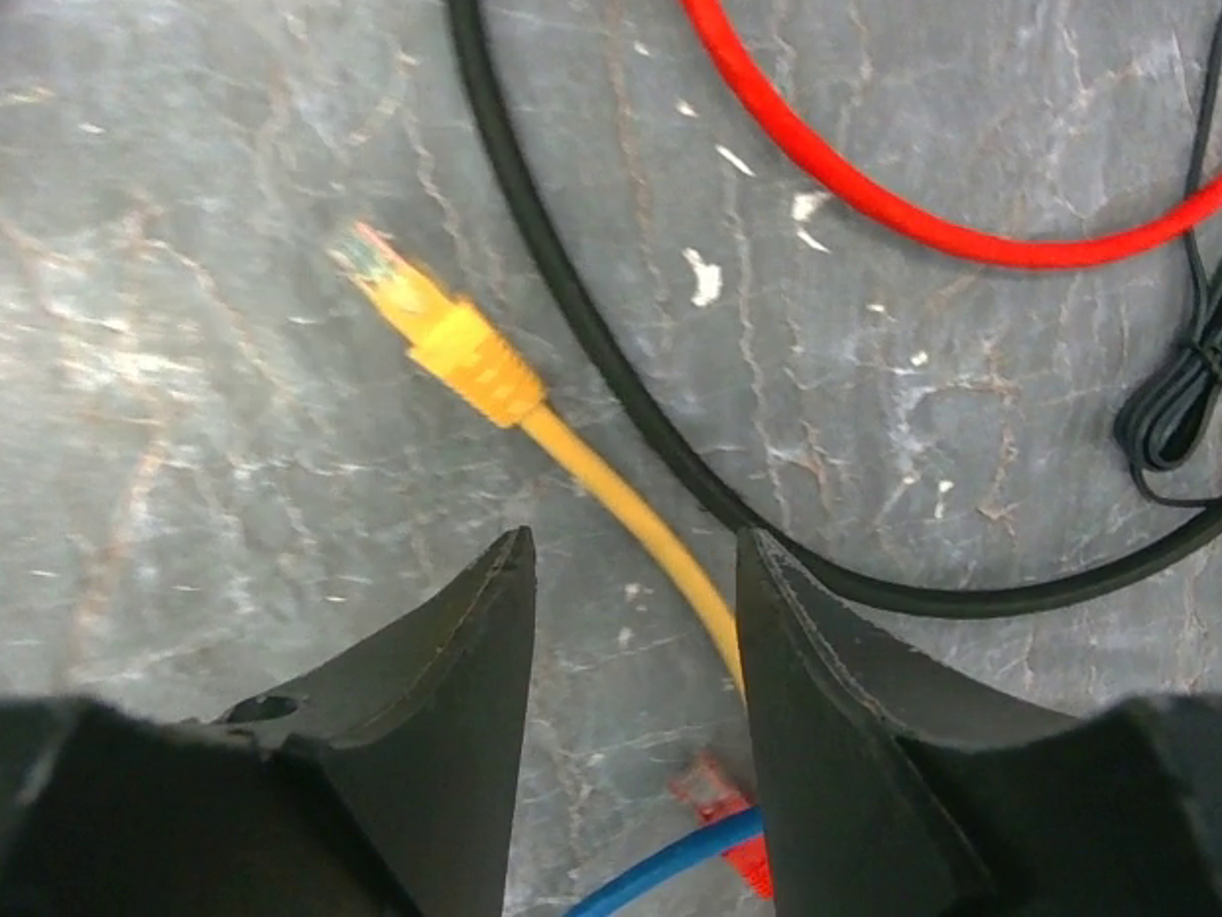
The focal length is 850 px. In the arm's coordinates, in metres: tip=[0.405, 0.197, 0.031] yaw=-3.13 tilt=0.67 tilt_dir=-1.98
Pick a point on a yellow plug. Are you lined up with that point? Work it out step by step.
Yellow plug: at (459, 347)
Spot straight below the gripper: (608, 510)
Gap right in the image ≈ -0.028 m
Gap up in the image ≈ 0.034 m
Image right, in the arm's axes = (cos(yaw), sin(yaw)) = (cos(-3.13), sin(-3.13)) = (-1.000, -0.012)
Image up, in the arm's axes = (-sin(yaw), cos(yaw)) = (0.012, -1.000)
Move = gap right × image right + gap up × image up = -0.028 × (-1.000, -0.012) + 0.034 × (0.012, -1.000) = (0.028, -0.034) m
Target = tip + move = (0.405, 0.197) + (0.028, -0.034) = (0.433, 0.163) m
Length of the move = √(0.028² + (-0.034)²) = 0.044 m
Lined up (within 0.02 m)? 0.044 ≥ 0.02, so no
